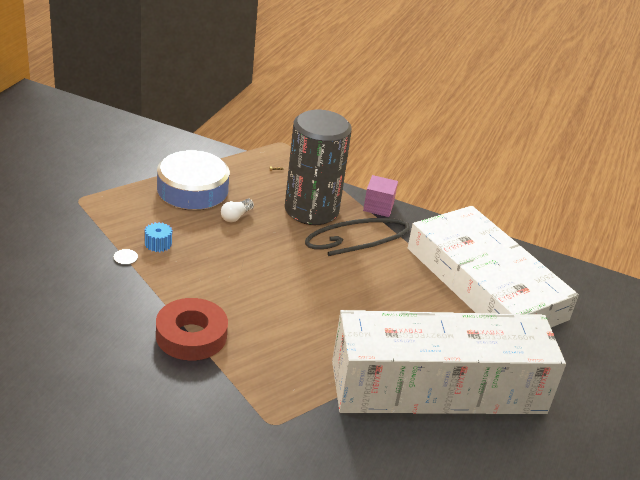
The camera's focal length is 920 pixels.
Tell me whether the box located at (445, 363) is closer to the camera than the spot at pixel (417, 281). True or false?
true
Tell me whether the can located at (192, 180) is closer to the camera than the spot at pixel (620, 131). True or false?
true
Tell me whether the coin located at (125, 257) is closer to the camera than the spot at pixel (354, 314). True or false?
false
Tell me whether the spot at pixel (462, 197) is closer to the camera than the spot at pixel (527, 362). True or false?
false
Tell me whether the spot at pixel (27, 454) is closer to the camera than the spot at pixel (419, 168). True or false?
true
